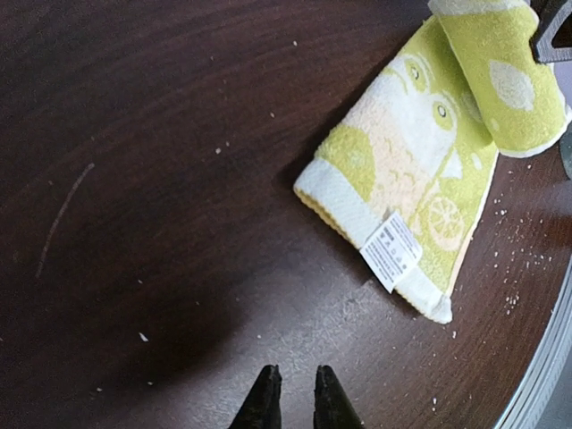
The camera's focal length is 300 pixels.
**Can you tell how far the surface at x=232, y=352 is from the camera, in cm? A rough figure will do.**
about 12 cm

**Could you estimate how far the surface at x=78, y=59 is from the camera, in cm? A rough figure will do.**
about 11 cm

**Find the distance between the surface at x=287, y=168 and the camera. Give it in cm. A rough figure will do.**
about 14 cm

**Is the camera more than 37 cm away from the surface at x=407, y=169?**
nope

